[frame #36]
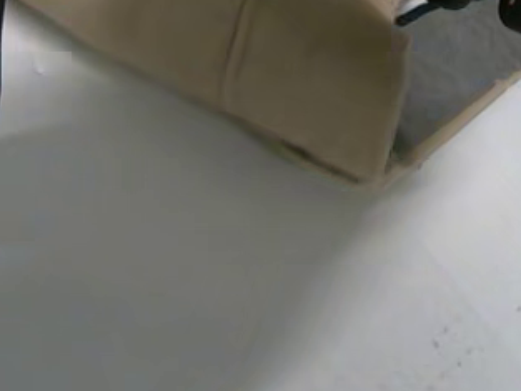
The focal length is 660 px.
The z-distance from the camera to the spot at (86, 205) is 138 millimeters.
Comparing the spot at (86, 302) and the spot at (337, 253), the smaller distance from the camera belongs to the spot at (86, 302).
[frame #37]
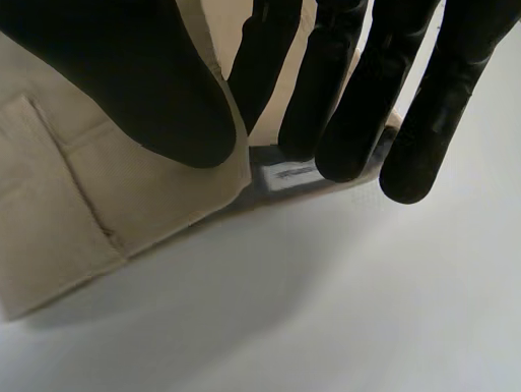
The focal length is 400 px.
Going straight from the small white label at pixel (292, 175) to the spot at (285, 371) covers 118 millimeters.
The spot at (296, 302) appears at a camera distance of 225 millimeters.
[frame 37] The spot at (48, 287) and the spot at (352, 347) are 159 millimeters apart.
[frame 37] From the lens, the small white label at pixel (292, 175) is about 263 millimeters away.
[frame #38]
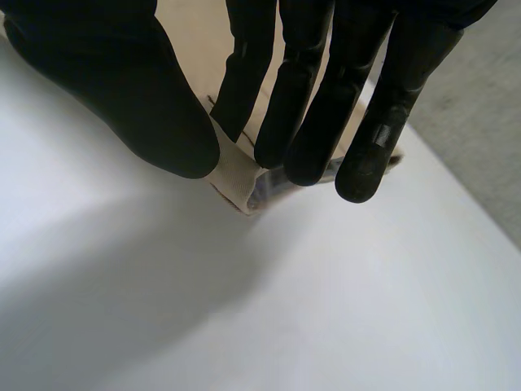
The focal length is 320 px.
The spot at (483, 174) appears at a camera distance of 574 millimeters.
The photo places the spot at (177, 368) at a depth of 160 millimeters.
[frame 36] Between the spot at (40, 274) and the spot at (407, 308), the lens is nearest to the spot at (40, 274).
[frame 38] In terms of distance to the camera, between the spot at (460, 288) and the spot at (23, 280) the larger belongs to the spot at (460, 288).
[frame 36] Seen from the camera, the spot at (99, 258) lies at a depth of 134 millimeters.
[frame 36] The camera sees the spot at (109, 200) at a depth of 142 millimeters.
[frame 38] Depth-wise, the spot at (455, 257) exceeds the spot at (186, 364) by 247 millimeters.
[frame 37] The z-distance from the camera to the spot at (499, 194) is 348 millimeters.
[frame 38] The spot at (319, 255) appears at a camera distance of 263 millimeters.
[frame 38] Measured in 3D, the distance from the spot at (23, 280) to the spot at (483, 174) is 675 millimeters.
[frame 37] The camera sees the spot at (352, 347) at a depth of 226 millimeters.
